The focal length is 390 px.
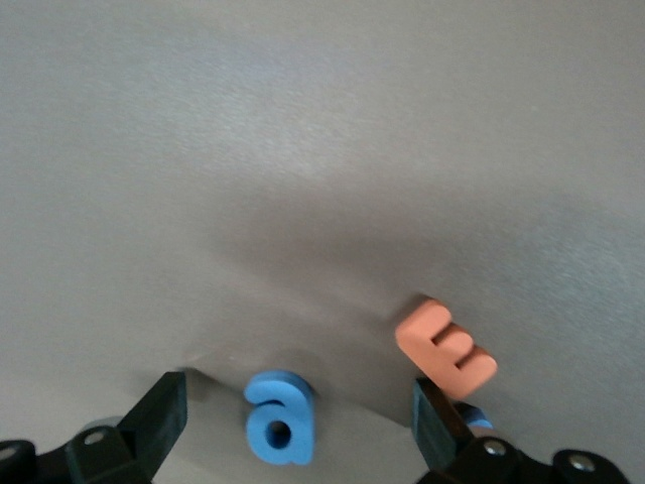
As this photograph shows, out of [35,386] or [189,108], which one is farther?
[35,386]

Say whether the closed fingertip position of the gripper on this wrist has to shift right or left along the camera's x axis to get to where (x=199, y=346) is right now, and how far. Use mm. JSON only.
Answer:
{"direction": "left", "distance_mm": 37}

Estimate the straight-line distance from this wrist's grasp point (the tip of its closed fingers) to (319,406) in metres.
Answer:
0.02

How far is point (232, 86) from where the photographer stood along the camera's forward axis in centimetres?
13.1

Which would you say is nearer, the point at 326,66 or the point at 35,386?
the point at 326,66

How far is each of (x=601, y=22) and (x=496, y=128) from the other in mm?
42

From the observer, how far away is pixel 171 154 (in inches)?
5.37

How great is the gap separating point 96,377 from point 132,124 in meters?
0.10

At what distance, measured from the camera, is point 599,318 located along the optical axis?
13.2cm

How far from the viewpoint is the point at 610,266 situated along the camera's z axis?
129 millimetres

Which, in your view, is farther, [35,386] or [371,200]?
[35,386]

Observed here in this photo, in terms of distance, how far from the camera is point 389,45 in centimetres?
12.5

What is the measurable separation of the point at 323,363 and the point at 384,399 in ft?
0.09

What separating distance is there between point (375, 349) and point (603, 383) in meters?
0.08

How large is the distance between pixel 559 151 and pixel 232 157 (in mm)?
108

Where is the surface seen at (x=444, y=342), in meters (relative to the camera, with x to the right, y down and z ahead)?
(0.040, 0.032, 0.129)

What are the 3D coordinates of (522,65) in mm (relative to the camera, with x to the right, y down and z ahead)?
(62, -57, 122)

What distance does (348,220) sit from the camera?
0.13m

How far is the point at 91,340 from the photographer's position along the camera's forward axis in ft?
0.49

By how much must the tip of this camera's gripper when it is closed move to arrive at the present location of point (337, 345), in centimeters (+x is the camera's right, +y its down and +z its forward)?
(1.4, -2.6, -2.2)

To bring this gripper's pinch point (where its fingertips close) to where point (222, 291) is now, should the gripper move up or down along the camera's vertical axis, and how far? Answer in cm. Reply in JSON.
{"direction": "up", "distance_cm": 4.6}

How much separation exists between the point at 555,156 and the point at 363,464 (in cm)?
12.9

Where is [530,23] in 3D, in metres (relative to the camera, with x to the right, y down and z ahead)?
(0.064, -0.069, 0.120)

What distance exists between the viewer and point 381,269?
0.14m

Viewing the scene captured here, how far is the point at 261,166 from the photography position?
134 mm
